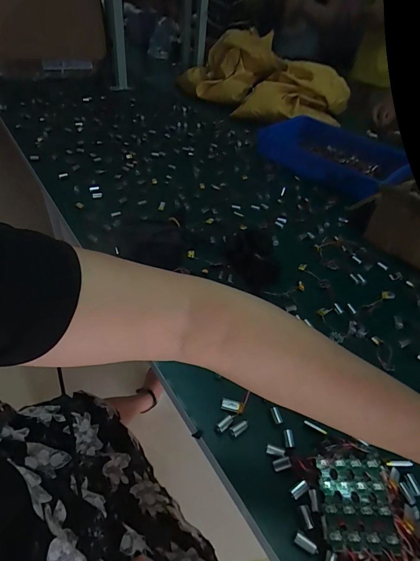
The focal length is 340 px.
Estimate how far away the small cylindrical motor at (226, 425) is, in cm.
37.4
